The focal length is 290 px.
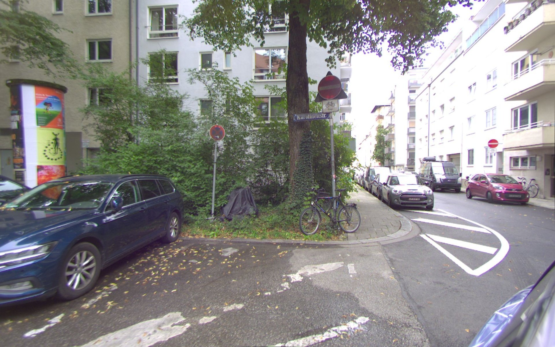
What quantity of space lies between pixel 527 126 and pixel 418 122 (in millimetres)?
30853

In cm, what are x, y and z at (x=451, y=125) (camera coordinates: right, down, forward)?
(1886, -452, 3049)

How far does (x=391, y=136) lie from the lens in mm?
61025

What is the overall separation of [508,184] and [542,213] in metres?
4.00

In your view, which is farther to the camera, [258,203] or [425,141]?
[425,141]

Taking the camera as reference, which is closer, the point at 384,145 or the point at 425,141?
the point at 425,141

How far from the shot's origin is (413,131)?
50974 mm

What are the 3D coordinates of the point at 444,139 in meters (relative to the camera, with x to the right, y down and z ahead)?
(19.87, -3.47, 33.49)

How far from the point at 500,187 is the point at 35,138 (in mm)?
19237

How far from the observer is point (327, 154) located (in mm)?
12248

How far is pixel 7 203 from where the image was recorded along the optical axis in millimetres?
4231

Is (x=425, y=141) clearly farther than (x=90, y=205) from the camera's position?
Yes

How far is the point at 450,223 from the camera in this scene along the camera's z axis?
324 inches

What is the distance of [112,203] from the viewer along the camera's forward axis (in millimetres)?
4208

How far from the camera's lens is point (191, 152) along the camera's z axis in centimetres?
834

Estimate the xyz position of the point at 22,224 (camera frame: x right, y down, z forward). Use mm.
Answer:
(-2796, 584, 3193)

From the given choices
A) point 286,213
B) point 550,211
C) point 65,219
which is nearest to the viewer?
point 65,219

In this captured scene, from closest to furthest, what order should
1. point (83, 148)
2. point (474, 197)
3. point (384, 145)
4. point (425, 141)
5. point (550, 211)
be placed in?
point (550, 211) → point (474, 197) → point (83, 148) → point (425, 141) → point (384, 145)

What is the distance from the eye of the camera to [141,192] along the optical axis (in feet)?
17.5

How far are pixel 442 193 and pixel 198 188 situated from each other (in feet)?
56.5

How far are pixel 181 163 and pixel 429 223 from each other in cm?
723

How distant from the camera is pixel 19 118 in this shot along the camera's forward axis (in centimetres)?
869

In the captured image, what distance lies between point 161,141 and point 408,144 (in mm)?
52459
